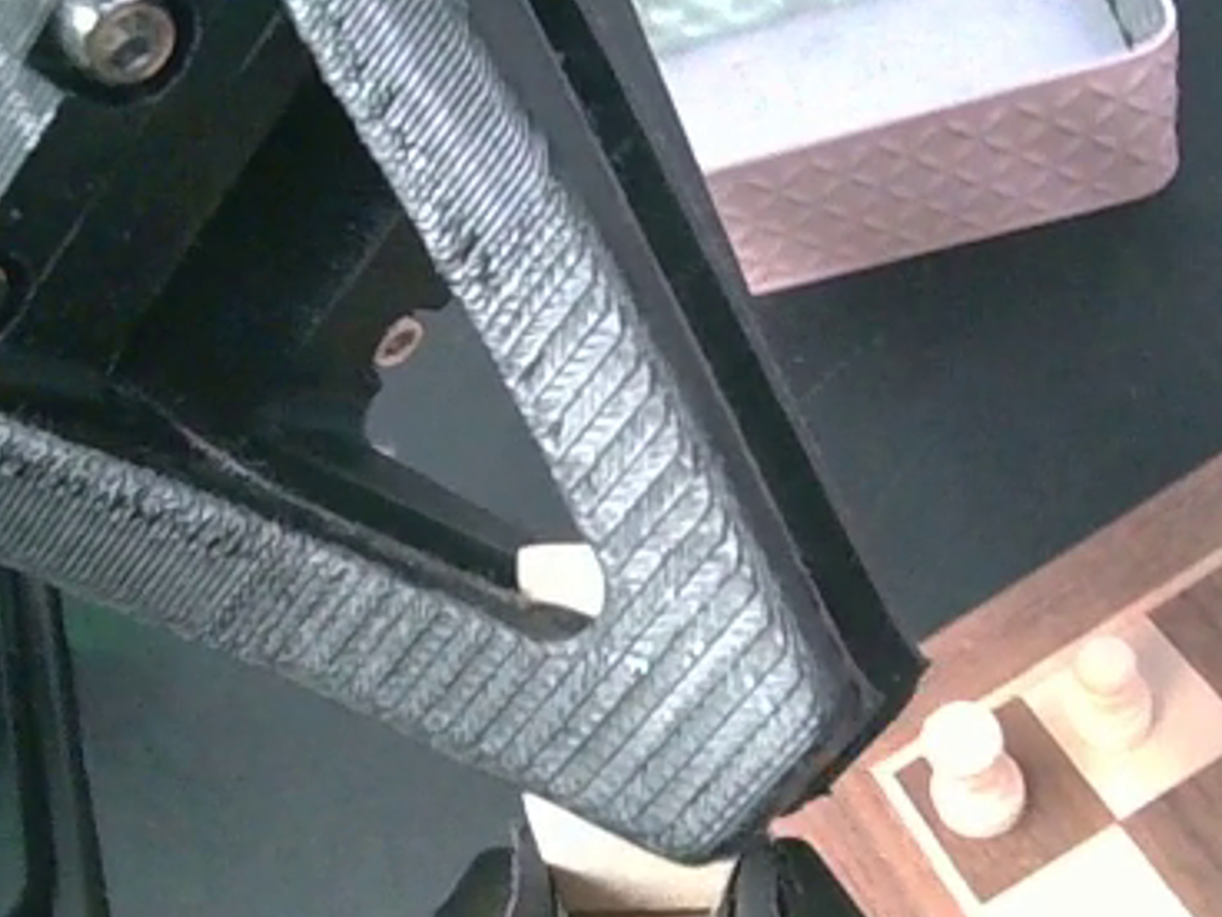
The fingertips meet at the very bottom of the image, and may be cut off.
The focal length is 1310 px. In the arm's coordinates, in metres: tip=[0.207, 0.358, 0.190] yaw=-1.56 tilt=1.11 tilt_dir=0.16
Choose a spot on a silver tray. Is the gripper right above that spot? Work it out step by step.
Silver tray: at (904, 4)
Going straight down, the gripper lands at: (645, 911)
Gap right in the picture ≈ 0.039 m
Gap up in the picture ≈ 0.341 m
Picture right, in the arm's axes = (cos(yaw), sin(yaw)) = (cos(-1.56), sin(-1.56)) = (0.011, -1.000)
Picture up, in the arm's axes = (-sin(yaw), cos(yaw)) = (1.000, 0.011)
Move = gap right × picture right + gap up × picture up = 0.039 × (0.011, -1.000) + 0.341 × (1.000, 0.011) = (0.341, -0.035) m
Goal = tip + move = (0.207, 0.358) + (0.341, -0.035) = (0.548, 0.323) m
Length of the move = √(0.341² + (-0.035)²) = 0.343 m
Lined up (within 0.02 m)? 0.343 ≥ 0.02, so no
